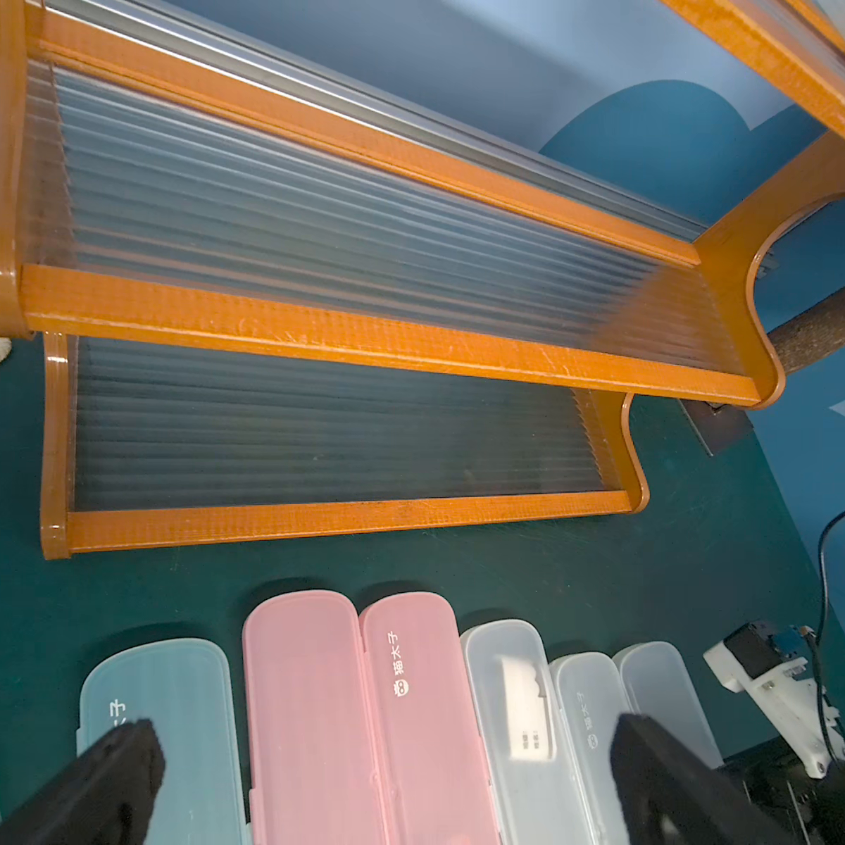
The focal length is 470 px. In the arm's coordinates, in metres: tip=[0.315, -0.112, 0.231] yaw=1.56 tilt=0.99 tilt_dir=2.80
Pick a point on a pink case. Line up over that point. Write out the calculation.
Pink case: at (369, 764)
Going straight down, the gripper lands at: (224, 706)
Gap right in the picture ~ 0.089 m
Gap up in the picture ~ -0.030 m
Picture right, in the arm's axes = (cos(yaw), sin(yaw)) = (cos(1.56), sin(1.56)) = (0.011, 1.000)
Picture up, in the arm's axes = (-sin(yaw), cos(yaw)) = (-1.000, 0.011)
Move = gap right * picture right + gap up * picture up = 0.089 * (0.011, 1.000) + (-0.030) * (-1.000, 0.011) = (0.031, 0.089) m
Goal = tip + move = (0.315, -0.112) + (0.031, 0.089) = (0.346, -0.023) m
Length of the move = sqrt(0.031**2 + 0.089**2) = 0.094 m
Lined up before moving (within 0.02 m)? 0.094 >= 0.02, so no
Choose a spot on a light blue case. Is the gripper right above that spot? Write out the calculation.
Light blue case: at (163, 681)
Going straight down, the gripper lands at: (224, 706)
Gap right in the picture ~ -0.034 m
Gap up in the picture ~ 0.012 m
Picture right, in the arm's axes = (cos(yaw), sin(yaw)) = (cos(1.56), sin(1.56)) = (0.011, 1.000)
Picture up, in the arm's axes = (-sin(yaw), cos(yaw)) = (-1.000, 0.011)
Move = gap right * picture right + gap up * picture up = -0.034 * (0.011, 1.000) + 0.012 * (-1.000, 0.011) = (-0.012, -0.034) m
Goal = tip + move = (0.315, -0.112) + (-0.012, -0.034) = (0.303, -0.146) m
Length of the move = sqrt((-0.012)**2 + (-0.034)**2) = 0.036 m
Lined up (within 0.02 m)? 0.036 >= 0.02, so no
